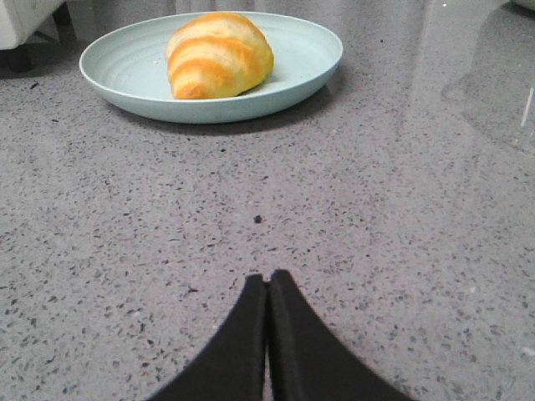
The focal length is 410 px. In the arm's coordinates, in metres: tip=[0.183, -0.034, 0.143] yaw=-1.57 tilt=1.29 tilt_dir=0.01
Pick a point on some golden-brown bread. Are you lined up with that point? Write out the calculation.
Golden-brown bread: at (219, 54)
Spot straight below the gripper: (279, 373)
Error right in the picture ≈ -0.032 m
Error up in the picture ≈ 0.214 m
Picture right, in the arm's axes = (cos(yaw), sin(yaw)) = (cos(-1.57), sin(-1.57)) = (0.001, -1.000)
Picture up, in the arm's axes = (-sin(yaw), cos(yaw)) = (1.000, 0.001)
Move = error right · picture right + error up · picture up = -0.032 · (0.001, -1.000) + 0.214 · (1.000, 0.001) = (0.214, 0.032) m
New position = tip + move = (0.183, -0.034) + (0.214, 0.032) = (0.397, -0.002) m
Distance to move = √(0.214² + 0.032²) = 0.216 m
Lined up (within 0.02 m)? 0.216 ≥ 0.02, so no
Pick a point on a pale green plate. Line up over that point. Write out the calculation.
Pale green plate: at (302, 71)
Spot straight below the gripper: (279, 373)
Error right in the picture ≈ 0.029 m
Error up in the picture ≈ 0.260 m
Picture right, in the arm's axes = (cos(yaw), sin(yaw)) = (cos(-1.57), sin(-1.57)) = (0.001, -1.000)
Picture up, in the arm's axes = (-sin(yaw), cos(yaw)) = (1.000, 0.001)
Move = error right · picture right + error up · picture up = 0.029 · (0.001, -1.000) + 0.260 · (1.000, 0.001) = (0.260, -0.029) m
New position = tip + move = (0.183, -0.034) + (0.260, -0.029) = (0.443, -0.063) m
Distance to move = √(0.260² + (-0.029)²) = 0.262 m
Lined up before the move (within 0.02 m)? 0.262 ≥ 0.02, so no
